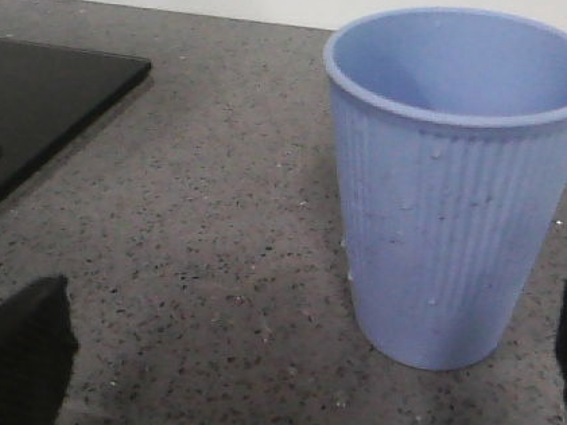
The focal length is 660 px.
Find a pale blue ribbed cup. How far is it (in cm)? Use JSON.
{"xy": [428, 88], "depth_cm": 24.0}
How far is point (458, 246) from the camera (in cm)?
19.0
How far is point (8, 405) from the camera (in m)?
0.091
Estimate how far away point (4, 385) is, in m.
0.090
